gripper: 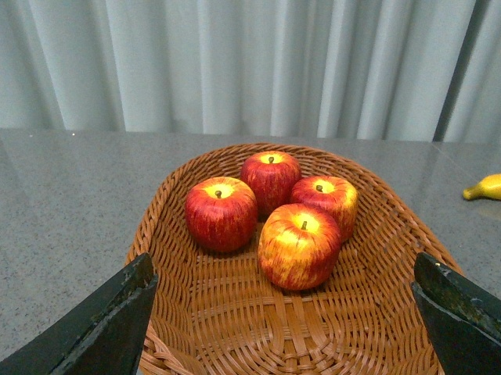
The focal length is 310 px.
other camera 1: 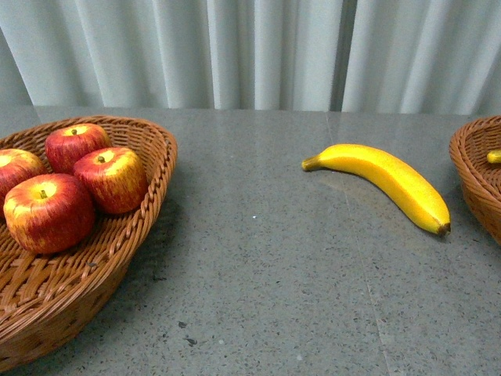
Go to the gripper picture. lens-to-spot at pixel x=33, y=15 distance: 55.6 cm
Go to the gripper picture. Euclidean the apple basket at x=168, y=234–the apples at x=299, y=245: 11.9 cm
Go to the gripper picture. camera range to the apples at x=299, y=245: 24.2 cm
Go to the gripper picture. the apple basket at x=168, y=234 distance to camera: 28.2 cm
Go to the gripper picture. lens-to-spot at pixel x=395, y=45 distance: 56.5 cm
